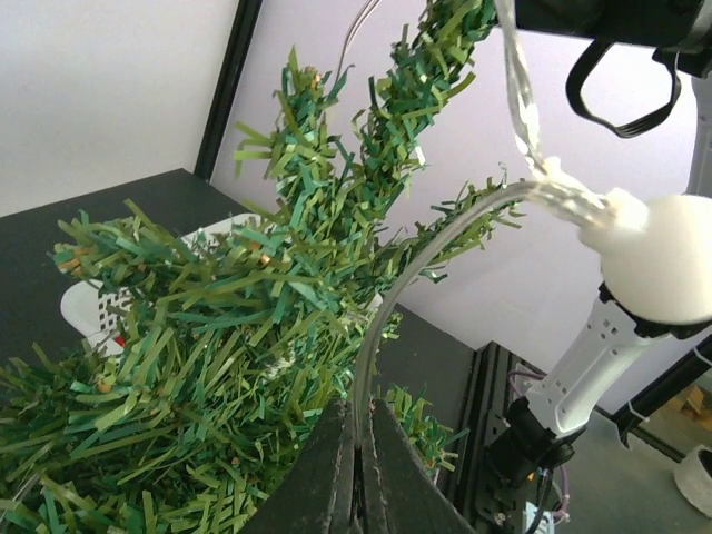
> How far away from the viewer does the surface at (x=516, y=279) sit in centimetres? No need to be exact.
around 84 cm
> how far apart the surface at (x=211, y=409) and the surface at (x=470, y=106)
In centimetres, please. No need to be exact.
around 74 cm
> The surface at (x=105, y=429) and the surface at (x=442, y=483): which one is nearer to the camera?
the surface at (x=105, y=429)
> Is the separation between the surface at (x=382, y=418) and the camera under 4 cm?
no
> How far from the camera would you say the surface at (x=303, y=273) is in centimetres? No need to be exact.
around 11 cm
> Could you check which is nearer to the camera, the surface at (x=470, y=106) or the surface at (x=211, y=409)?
the surface at (x=211, y=409)
